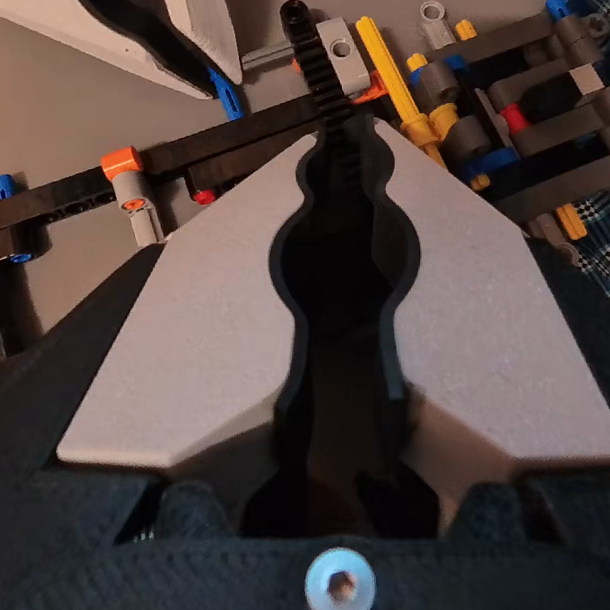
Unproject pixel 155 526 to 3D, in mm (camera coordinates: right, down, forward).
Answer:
(-14, 21, 65)

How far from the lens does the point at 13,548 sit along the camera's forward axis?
0.209ft

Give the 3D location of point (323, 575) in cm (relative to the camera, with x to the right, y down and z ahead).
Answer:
(0.2, 2.3, 5.7)

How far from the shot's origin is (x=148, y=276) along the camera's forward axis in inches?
3.56

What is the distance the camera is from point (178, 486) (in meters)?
0.07

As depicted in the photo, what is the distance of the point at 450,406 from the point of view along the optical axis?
7.1 cm

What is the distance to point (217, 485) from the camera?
0.07m

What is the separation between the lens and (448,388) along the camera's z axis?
7.3 centimetres

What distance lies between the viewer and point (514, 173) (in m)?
0.15

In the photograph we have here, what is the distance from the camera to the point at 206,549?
0.191 ft

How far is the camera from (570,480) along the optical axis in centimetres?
6.5
